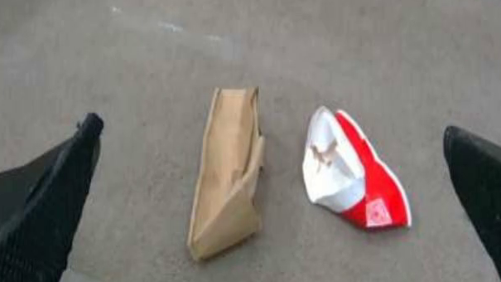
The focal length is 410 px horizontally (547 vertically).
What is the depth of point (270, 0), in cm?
82.9
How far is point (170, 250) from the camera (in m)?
0.45
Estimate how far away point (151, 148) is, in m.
0.55
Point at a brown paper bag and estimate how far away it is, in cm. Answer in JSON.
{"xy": [224, 217], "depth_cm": 42.9}
